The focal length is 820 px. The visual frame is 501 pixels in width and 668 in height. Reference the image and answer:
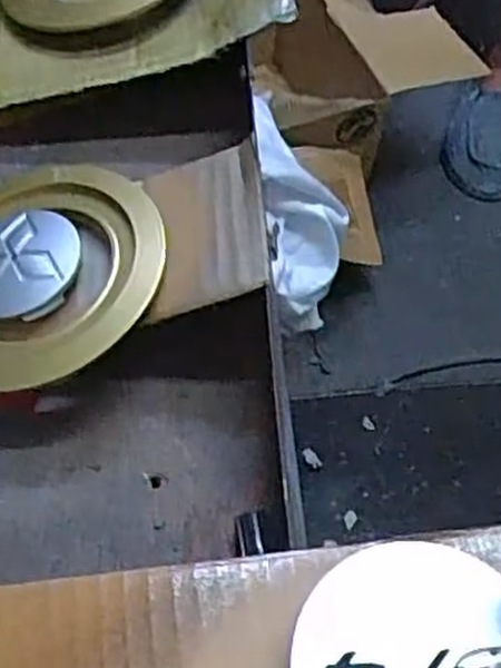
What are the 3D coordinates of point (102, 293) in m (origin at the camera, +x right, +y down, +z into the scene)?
(-0.063, -0.017, 0.347)

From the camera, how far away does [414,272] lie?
116.6cm

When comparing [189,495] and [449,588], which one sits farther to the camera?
[189,495]

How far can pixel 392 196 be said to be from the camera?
3.968ft

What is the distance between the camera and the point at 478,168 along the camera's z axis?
1285 millimetres

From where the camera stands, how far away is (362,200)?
1.15 meters

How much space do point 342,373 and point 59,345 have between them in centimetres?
79.9

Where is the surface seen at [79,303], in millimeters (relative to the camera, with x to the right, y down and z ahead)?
(-74, -13, 348)

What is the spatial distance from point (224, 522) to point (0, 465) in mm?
98

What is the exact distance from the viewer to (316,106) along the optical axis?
1071mm

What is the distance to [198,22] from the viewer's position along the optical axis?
42.5 cm

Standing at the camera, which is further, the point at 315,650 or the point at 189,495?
the point at 189,495

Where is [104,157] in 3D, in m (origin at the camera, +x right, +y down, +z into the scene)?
(-0.078, -0.093, 0.430)

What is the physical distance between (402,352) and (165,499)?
820mm

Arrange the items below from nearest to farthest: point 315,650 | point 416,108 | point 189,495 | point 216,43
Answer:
point 315,650 → point 189,495 → point 216,43 → point 416,108

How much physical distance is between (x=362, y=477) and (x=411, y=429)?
0.10 m

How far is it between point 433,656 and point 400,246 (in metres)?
0.99

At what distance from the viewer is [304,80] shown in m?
1.04

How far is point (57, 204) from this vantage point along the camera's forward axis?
377 mm

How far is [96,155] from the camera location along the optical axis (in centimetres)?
43.0

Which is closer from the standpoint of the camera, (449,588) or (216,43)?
(449,588)

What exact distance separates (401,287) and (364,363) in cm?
12.7

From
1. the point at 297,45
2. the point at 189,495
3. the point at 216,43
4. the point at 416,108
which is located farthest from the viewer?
the point at 416,108
